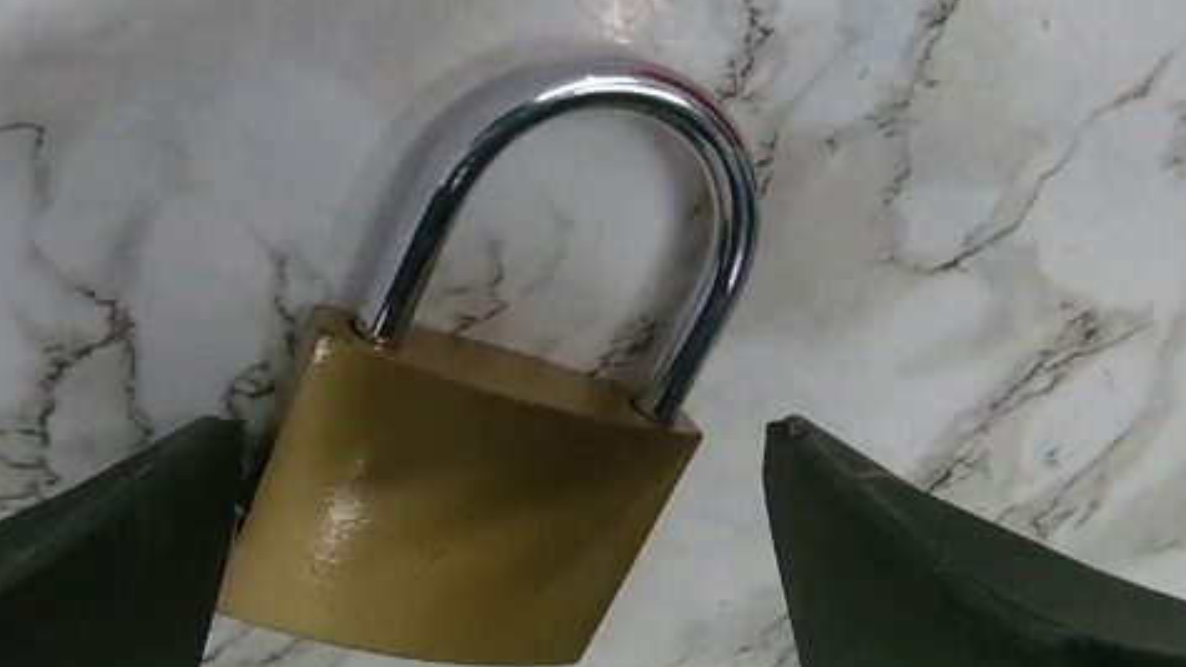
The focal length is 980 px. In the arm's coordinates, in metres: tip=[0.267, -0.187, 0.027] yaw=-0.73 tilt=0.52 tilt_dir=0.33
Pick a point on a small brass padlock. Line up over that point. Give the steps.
Small brass padlock: at (460, 500)
Going straight down, the gripper lands at: (499, 435)
Error right in the image ≈ -0.007 m
Error up in the image ≈ -0.007 m
Image right, in the arm's axes = (cos(yaw), sin(yaw)) = (cos(-0.73), sin(-0.73)) = (0.745, -0.667)
Image up, in the arm's axes = (-sin(yaw), cos(yaw)) = (0.667, 0.745)
Move = error right × image right + error up × image up = -0.007 × (0.745, -0.667) + (-0.007) × (0.667, 0.745) = (-0.010, -0.001) m
Goal = tip + move = (0.267, -0.187) + (-0.010, -0.001) = (0.257, -0.188) m
Distance to move = √((-0.010)² + (-0.001)²) = 0.010 m
Already lined up (within 0.02 m)? 0.010 < 0.02, so yes
